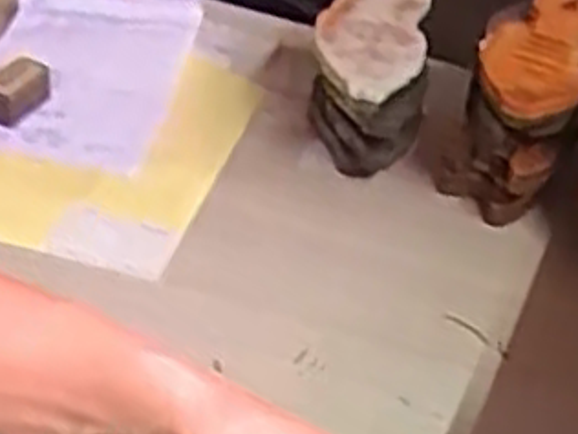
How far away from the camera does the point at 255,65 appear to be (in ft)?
4.54

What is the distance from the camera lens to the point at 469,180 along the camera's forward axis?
115.3 cm

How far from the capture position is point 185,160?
3.772 feet

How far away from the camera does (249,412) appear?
1.445ft

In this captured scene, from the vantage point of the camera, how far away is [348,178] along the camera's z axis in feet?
3.82

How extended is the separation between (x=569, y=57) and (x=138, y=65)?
0.44 meters

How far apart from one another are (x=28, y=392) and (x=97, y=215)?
641mm

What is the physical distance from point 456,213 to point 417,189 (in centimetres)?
5.3

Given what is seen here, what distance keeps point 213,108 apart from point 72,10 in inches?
8.72

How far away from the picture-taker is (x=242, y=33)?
1427mm

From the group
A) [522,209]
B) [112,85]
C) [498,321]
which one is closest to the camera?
[498,321]

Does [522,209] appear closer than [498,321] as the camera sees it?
No

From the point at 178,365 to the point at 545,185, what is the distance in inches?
28.17

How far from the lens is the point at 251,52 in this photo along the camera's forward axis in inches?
55.68

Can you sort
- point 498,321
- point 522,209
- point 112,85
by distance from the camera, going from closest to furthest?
point 498,321
point 522,209
point 112,85

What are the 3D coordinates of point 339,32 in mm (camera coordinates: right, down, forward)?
(49, -179, 1161)

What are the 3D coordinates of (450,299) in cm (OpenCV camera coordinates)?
(13.9, 7.1, 102.1)

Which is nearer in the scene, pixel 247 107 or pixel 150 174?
pixel 150 174

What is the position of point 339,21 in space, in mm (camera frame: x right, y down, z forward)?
(49, -192, 1176)

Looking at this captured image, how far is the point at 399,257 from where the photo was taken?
108.1 cm

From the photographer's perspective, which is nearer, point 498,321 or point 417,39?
point 498,321

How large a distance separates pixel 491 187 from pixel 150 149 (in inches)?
12.79

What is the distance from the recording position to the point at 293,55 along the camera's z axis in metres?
1.37
